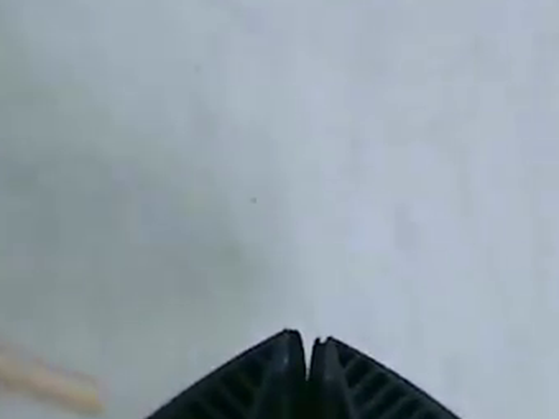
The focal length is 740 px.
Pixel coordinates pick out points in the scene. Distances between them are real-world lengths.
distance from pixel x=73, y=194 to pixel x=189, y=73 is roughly 3.2 cm
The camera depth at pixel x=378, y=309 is 14.6 cm.
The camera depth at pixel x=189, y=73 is 14.1 cm.
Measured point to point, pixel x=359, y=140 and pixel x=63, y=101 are 5.5 cm apart.
